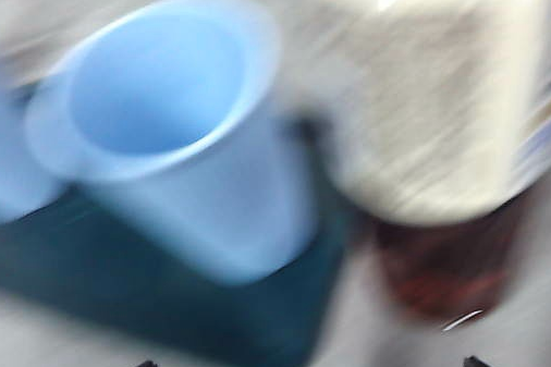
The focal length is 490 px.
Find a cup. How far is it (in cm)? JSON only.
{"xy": [152, 117], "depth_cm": 22.0}
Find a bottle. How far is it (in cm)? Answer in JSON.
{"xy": [450, 95], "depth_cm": 10.2}
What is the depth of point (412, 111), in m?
0.11
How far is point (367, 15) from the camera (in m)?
0.09
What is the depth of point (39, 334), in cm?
26.4
